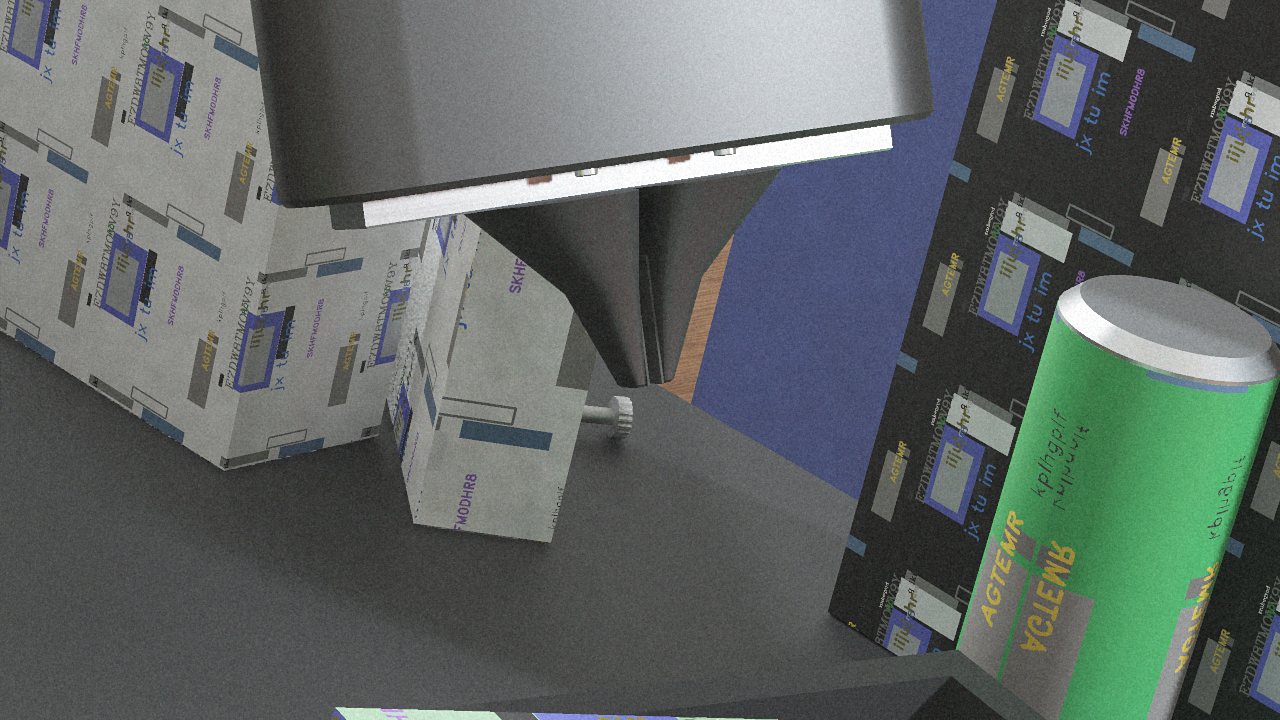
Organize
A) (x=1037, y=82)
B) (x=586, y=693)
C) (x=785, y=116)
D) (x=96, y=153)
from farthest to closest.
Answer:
(x=96, y=153)
(x=1037, y=82)
(x=785, y=116)
(x=586, y=693)

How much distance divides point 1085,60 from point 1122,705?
0.16 meters

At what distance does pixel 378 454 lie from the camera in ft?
3.27

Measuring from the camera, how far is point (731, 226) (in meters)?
0.79

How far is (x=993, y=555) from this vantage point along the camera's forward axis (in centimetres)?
85.3

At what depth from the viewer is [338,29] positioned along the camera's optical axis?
0.74 m

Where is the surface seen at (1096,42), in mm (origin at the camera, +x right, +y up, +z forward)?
(110, 76, 886)

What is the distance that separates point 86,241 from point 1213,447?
12.78 inches

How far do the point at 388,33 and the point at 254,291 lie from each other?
21.6 cm

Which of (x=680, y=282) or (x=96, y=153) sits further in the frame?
(x=96, y=153)

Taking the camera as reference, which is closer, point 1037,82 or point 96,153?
point 1037,82

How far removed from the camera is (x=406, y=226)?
0.98 m

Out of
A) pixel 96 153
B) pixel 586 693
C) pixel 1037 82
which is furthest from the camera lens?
pixel 96 153

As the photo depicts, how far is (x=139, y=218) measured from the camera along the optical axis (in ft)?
3.18

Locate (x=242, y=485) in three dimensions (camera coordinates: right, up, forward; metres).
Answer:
(-0.104, -0.033, 0.959)

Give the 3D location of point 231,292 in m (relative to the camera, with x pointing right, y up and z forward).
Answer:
(-0.106, 0.017, 0.951)

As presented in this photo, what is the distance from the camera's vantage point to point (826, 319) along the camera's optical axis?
8.636 feet

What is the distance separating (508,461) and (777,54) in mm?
205

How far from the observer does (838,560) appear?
1.00 metres

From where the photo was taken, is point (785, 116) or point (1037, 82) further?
point (1037, 82)

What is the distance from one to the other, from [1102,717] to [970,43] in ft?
5.58

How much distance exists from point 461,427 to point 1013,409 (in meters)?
0.14

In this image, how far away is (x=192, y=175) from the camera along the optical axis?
95.4 centimetres
